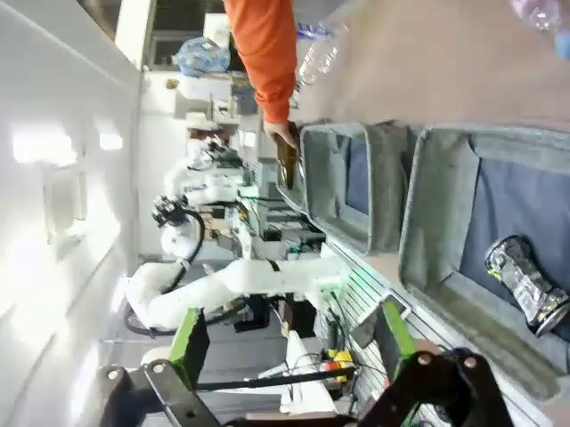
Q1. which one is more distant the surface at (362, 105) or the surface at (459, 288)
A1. surface at (362, 105)

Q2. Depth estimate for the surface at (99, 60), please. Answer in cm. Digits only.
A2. 312.1

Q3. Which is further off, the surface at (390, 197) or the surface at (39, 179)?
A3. surface at (39, 179)

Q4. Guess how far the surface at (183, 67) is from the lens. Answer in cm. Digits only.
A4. 361.9

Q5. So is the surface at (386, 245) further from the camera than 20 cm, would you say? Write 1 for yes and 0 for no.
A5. 1

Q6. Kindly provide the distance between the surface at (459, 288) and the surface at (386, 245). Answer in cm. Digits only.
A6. 14.8

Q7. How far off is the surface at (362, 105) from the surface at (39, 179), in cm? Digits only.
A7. 266.6

